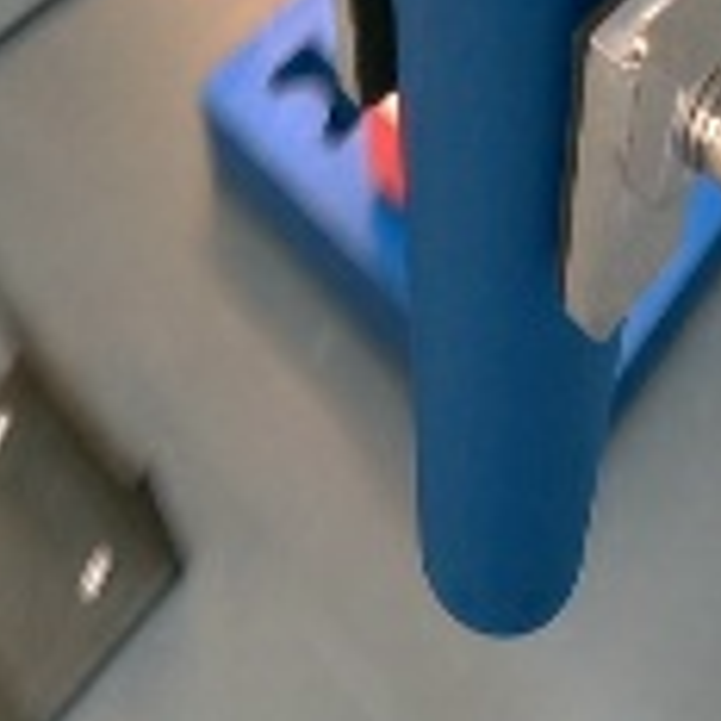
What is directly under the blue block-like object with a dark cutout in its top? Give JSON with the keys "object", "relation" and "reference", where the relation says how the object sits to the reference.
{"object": "blue block-like object", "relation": "on", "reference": "grey surface"}
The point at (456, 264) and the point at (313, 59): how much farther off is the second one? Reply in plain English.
Something like 34.9 cm.
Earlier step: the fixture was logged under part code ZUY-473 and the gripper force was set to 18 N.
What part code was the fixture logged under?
The fixture was logged under part code ZUY-473.
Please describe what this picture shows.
A blurry close-up shows a dark blue rounded gripper finger and a silver metal part in front of a blue block-like object with a dark cutout, with a dark grey metal-looking object at the lower left on a grey surface.
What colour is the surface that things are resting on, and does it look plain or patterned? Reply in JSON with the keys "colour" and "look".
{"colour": "grey", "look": "plain"}
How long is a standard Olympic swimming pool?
A standard Olympic swimming pool is 50 metres long.
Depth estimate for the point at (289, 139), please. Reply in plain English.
Depth: 47.0 cm.
